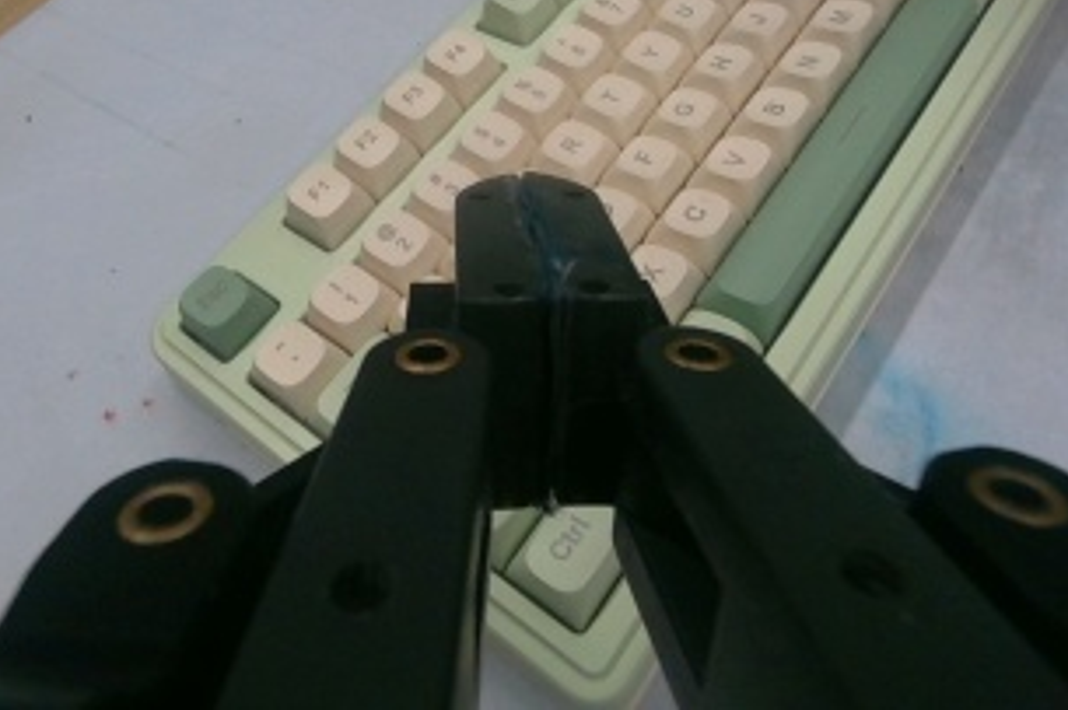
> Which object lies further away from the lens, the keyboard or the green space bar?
the keyboard
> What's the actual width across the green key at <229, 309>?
0.019 metres
